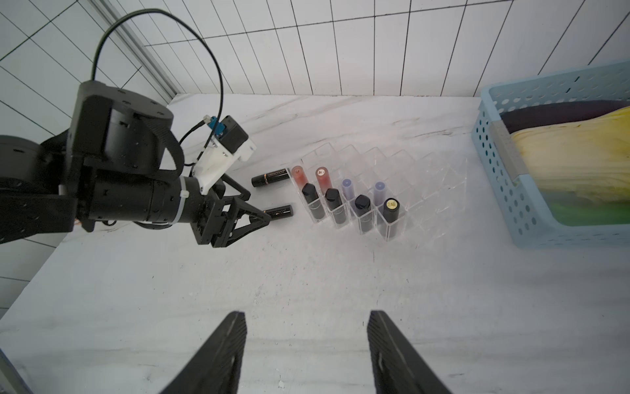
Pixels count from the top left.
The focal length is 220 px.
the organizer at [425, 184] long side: 260 millimeters
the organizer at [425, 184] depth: 363 millimeters
